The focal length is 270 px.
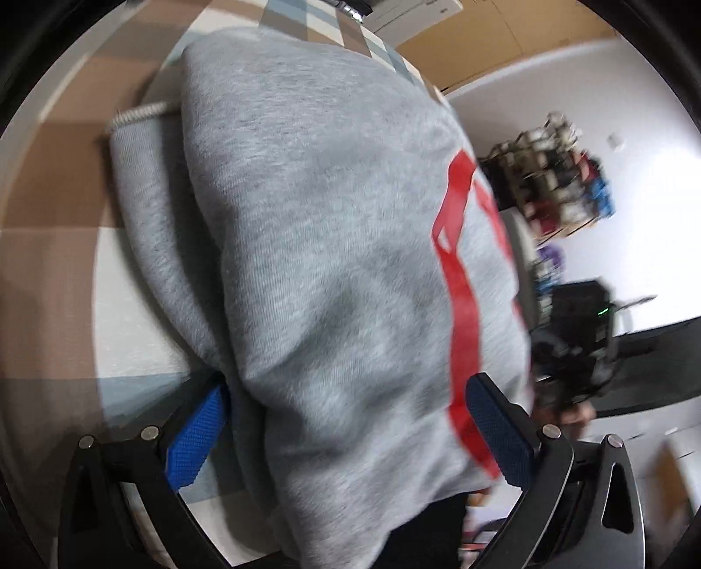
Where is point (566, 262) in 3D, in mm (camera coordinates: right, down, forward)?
(1187, -180, 1081)

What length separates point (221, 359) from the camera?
102mm

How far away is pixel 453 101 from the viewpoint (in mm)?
1423

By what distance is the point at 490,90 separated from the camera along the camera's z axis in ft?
3.927

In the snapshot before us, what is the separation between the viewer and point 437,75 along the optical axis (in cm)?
131.7

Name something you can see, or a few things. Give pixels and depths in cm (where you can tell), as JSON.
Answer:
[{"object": "cluttered shelf", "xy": [560, 174], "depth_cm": 88.6}, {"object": "wooden door", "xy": [503, 39]}, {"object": "grey sweatshirt", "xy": [329, 262]}]

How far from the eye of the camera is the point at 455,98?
140.6 centimetres

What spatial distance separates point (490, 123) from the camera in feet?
4.120

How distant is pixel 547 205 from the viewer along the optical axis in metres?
0.997

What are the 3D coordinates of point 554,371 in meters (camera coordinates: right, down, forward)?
(0.258, 0.096, 0.248)

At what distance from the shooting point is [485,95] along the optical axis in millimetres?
1232
